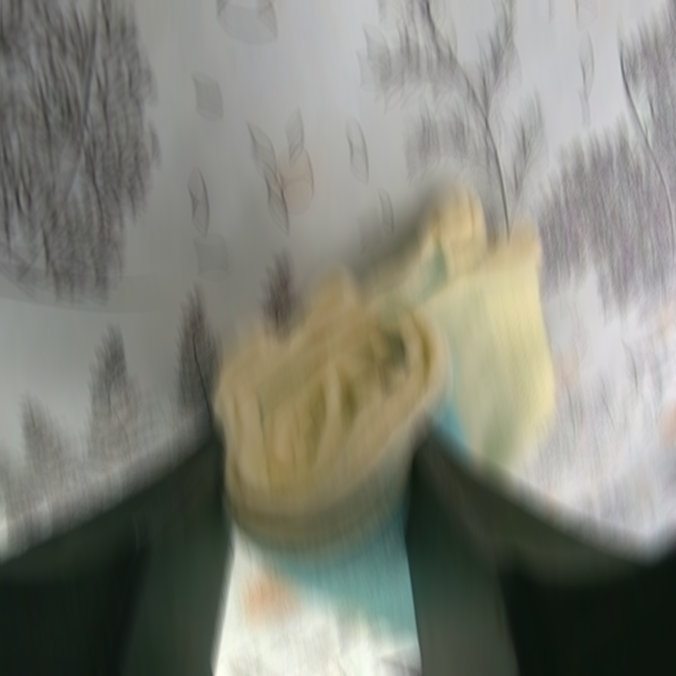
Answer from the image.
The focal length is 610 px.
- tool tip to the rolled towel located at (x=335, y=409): 2.4 centimetres
